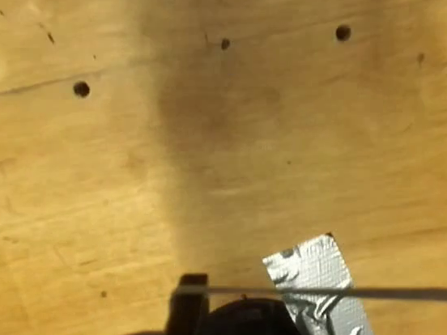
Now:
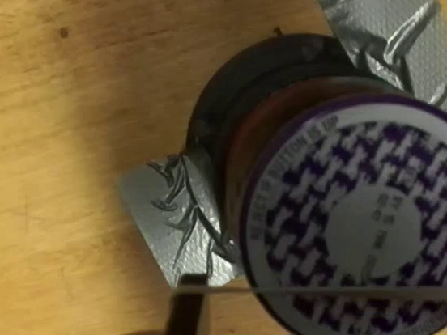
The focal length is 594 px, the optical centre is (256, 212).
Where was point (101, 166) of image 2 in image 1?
out of view
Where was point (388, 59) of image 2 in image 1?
[317, 315]
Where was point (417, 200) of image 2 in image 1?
out of view
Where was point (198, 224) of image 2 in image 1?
out of view
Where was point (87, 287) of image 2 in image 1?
out of view
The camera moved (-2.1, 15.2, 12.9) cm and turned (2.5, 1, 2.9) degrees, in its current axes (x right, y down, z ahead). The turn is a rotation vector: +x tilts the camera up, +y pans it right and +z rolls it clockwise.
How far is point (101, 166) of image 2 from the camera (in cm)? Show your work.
Match in image 1: out of view, so can't triangulate
Depth ≈ 26.9 cm
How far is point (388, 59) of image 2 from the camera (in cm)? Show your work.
Match in image 1: (317, 315)
Lens distortion: small
With the camera's turn undone = (317, 315) rotated by (-2.5, -1, -2.9) degrees = (313, 339)
Disparity in y = 339 − 59 = 280 px
Pixels from centre = 339 − 212 = 127 px
Depth = (focal length × move down − pixels from centre × move ahead) ÷ disparity = (594 × 15.2 − 127 × 12.9) ÷ 280 = (9028.8 − 1638.3) ÷ 280 = 7390.5 ÷ 280 = 26.4 cm
